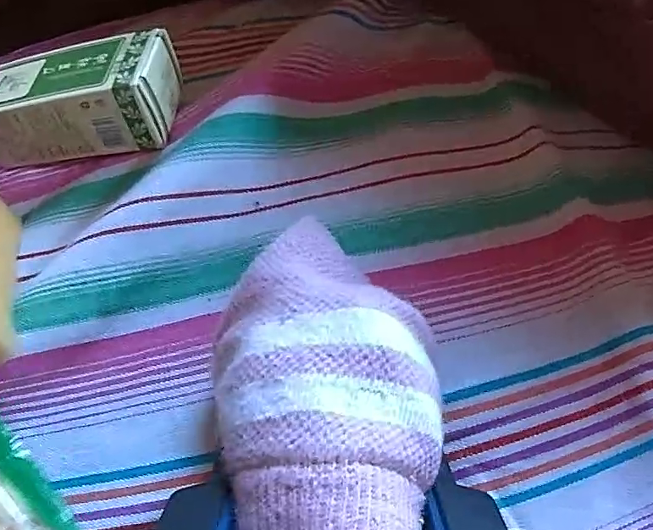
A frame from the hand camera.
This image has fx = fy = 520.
[request] which is nearer, the point at column 371, row 122 or the point at column 76, row 455
[reply] point at column 76, row 455
[request] which is nearer, the point at column 642, row 198 or the point at column 102, row 384
[reply] point at column 102, row 384
[request] Give me the direct distance from the point at column 642, row 198 to the point at column 143, row 322. [cm]
[reply] 16.4
[request] the point at column 27, row 323 further than 20 centimetres from cam
[reply] no
[request] What's the distance to the point at column 143, row 322 from the camera position (cm)?
[reply] 13.9
